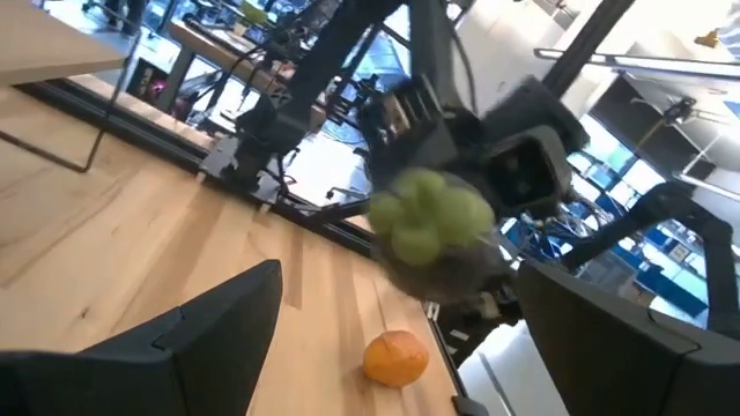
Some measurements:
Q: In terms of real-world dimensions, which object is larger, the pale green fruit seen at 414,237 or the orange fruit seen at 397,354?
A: The orange fruit.
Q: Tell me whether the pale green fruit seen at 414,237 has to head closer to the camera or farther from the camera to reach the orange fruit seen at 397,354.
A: Farther.
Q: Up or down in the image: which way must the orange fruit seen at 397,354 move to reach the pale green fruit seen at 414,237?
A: Up.
